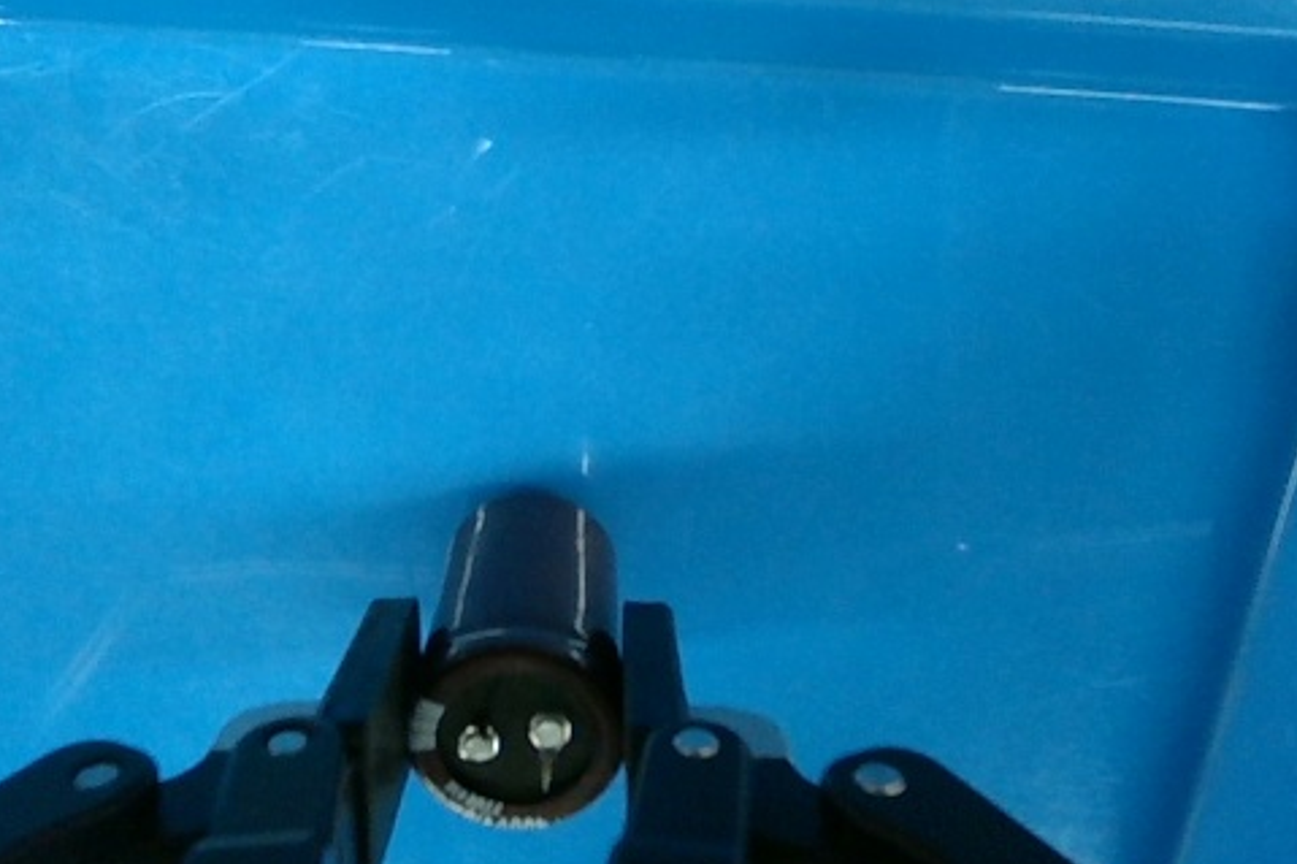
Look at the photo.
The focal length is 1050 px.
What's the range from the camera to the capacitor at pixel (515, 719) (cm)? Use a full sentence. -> The capacitor at pixel (515, 719) has a depth from the camera of 14.0 centimetres.
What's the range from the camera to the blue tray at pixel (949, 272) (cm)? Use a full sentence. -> The blue tray at pixel (949, 272) has a depth from the camera of 17.5 centimetres.
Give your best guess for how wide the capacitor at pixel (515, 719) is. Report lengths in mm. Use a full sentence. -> The true width of the capacitor at pixel (515, 719) is 27 millimetres.
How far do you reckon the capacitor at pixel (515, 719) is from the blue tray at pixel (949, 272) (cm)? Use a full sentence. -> The actual distance between the capacitor at pixel (515, 719) and the blue tray at pixel (949, 272) is close to 9.9 centimetres.
